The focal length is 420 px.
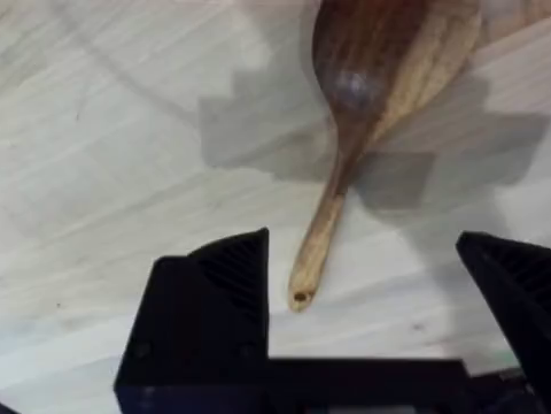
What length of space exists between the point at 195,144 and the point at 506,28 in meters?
0.17

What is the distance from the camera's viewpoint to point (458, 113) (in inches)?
8.70

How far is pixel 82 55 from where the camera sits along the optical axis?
0.708 feet

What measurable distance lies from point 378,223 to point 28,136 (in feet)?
0.73

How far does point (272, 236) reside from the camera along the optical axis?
11.21 inches

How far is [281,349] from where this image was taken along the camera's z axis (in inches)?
14.63

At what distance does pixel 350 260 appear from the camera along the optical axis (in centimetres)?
29.5

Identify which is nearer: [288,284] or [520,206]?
[520,206]

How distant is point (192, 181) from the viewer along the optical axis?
261mm

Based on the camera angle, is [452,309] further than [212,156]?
Yes

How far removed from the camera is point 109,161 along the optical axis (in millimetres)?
256

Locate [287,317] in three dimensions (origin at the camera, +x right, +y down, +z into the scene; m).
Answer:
(0.010, 0.091, 0.341)

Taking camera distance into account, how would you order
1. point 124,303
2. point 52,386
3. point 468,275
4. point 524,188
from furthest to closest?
point 52,386 > point 124,303 > point 468,275 > point 524,188

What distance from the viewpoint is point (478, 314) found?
1.055 ft

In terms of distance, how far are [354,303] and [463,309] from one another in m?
0.08

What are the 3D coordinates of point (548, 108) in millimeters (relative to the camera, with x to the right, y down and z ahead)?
(140, -50, 216)

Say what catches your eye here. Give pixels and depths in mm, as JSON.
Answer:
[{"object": "spoon", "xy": [366, 105], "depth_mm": 209}]

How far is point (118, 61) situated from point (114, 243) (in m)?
0.14
